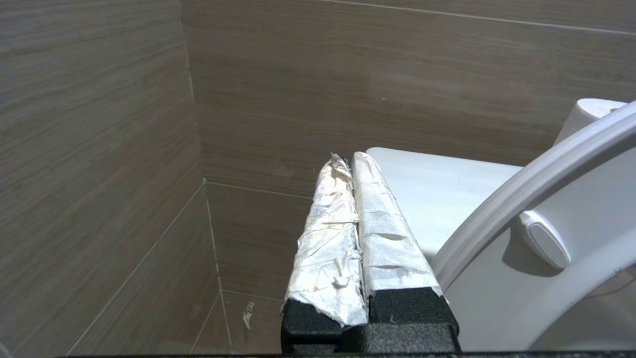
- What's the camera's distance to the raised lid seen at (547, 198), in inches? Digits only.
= 7.9
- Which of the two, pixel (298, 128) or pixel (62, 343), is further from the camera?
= pixel (298, 128)
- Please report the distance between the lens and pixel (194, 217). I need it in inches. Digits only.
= 22.6
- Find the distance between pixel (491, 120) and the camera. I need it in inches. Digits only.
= 18.3
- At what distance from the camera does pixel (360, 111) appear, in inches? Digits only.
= 19.0
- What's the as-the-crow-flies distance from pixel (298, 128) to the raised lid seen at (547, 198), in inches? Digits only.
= 14.5
